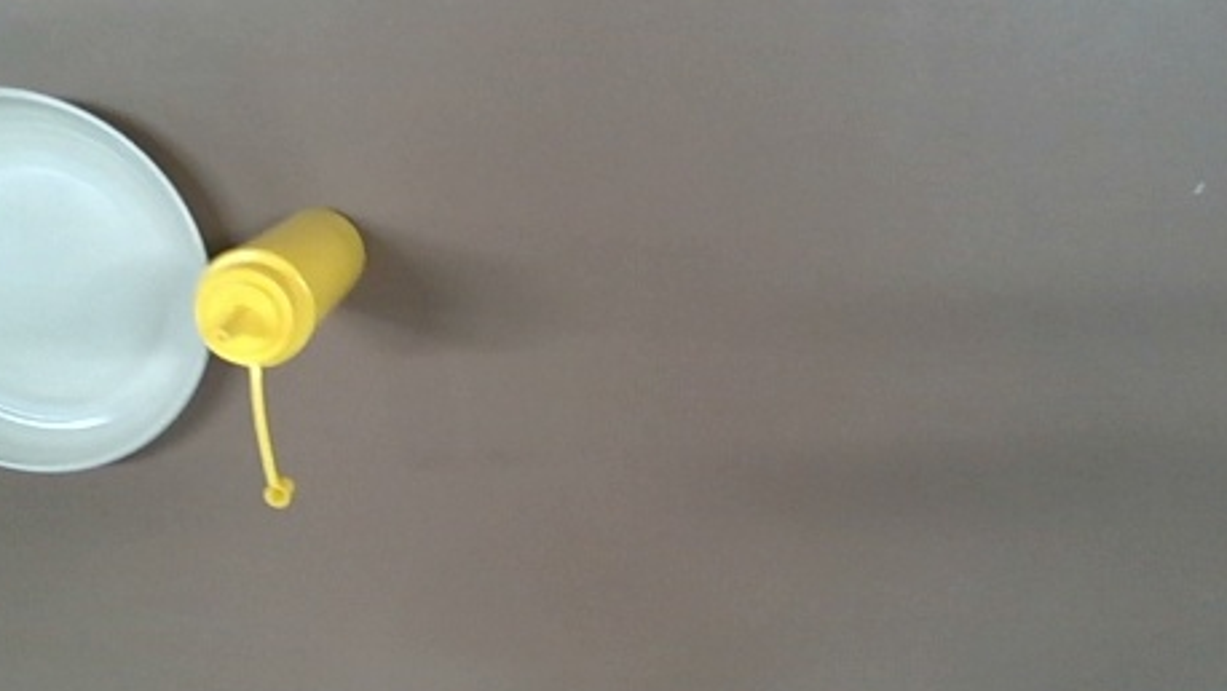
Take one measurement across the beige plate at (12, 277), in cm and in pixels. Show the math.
True size: about 19.7 cm
Edges: (13, 89), (13, 467)
Size in pixels = 467 - 89 = 378 px
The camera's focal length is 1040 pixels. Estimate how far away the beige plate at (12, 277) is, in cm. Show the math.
Depth = focal length * true size / size in pixels = 1040 * 19.7 / 378 = 54.2 cm
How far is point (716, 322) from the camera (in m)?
0.55
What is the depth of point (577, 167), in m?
0.52
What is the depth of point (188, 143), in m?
0.53
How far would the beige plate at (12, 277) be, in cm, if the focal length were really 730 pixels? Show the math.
Depth = focal length * true size / size in pixels = 730 * 19.7 / 378 = 38.0 cm
